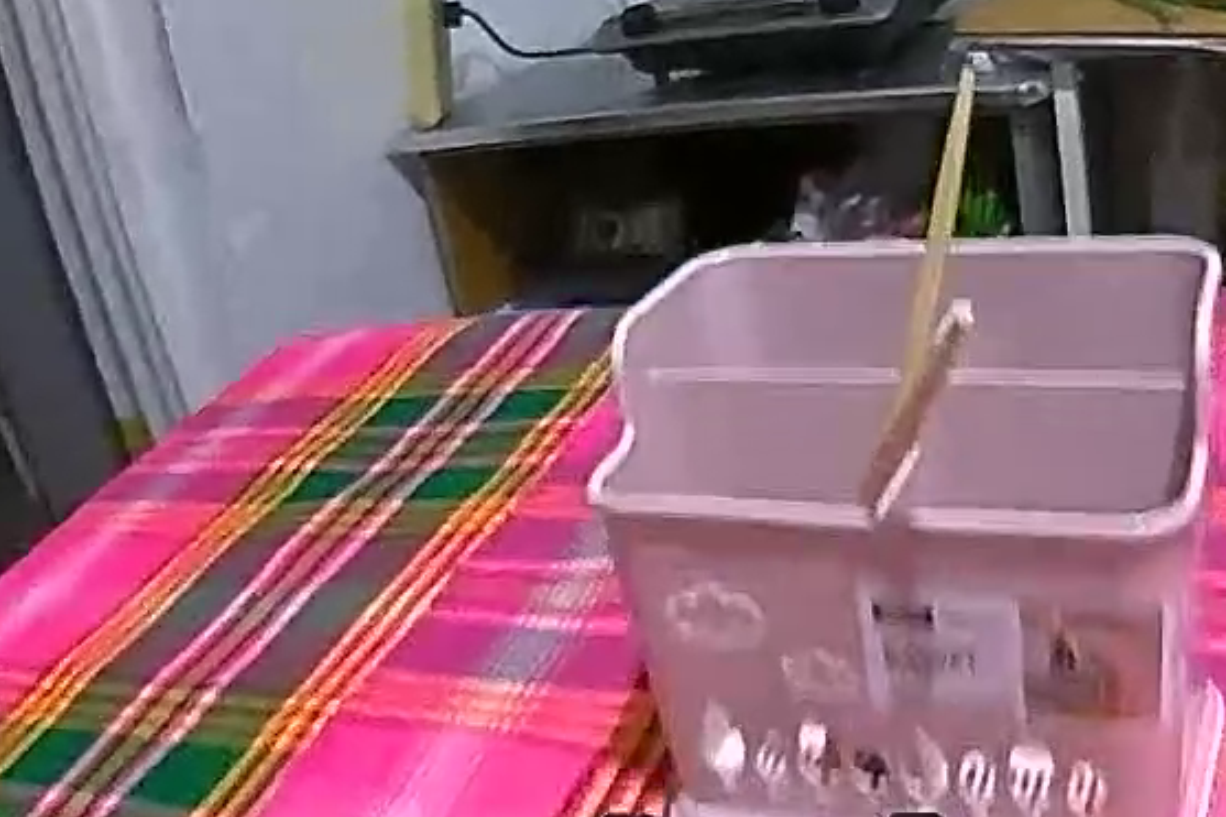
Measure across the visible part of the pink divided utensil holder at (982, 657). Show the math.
Real span ≈ 13.8 cm
Edge pixels: (622, 573), (1197, 567)
Span in the image = √((1197 - 622)² + (573 - 567)²) = 575 px
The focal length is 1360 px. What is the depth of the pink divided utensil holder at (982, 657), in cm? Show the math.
Depth = focal length × real span / span in the image = 1360 × 13.8 / 575 = 32.6 cm
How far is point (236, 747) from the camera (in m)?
0.448
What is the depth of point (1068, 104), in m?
1.196
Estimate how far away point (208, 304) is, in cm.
131.4
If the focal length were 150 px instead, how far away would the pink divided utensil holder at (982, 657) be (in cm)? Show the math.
Depth = focal length × real span / span in the image = 150 × 13.8 / 575 = 3.6 cm
